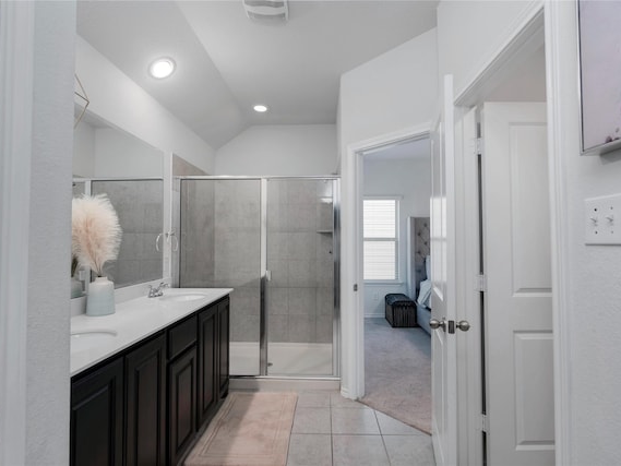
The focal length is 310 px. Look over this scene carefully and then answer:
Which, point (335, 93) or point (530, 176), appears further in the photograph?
point (335, 93)

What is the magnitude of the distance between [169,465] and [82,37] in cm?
231

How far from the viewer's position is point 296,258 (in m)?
3.34

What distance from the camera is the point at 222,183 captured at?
10.6 ft

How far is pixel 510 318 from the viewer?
1.56 meters

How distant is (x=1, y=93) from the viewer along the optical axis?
0.58 meters

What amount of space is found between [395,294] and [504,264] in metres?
3.57

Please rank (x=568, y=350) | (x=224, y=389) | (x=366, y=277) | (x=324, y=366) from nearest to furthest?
(x=568, y=350)
(x=224, y=389)
(x=324, y=366)
(x=366, y=277)

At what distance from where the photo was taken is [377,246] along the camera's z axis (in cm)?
524

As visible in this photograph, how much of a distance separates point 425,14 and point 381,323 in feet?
13.0

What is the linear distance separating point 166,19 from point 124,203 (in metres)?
1.19

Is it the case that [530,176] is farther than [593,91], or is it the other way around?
[530,176]

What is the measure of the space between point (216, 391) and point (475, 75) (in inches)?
97.6

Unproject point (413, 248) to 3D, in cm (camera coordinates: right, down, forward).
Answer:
(166, 25, 497)

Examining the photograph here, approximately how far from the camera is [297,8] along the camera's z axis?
6.34 feet

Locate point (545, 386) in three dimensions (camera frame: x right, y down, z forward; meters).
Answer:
(1.19, 0.78, 1.54)

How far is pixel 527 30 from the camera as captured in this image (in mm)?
995

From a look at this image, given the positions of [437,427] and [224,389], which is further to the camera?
[224,389]

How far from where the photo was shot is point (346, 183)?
8.67 ft

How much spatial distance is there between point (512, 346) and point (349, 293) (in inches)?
49.3

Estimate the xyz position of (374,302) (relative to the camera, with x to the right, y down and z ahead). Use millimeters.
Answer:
(1065, 1150, 5077)

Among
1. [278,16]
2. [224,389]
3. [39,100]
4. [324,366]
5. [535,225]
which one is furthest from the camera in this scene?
[324,366]

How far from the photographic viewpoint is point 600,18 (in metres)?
0.68
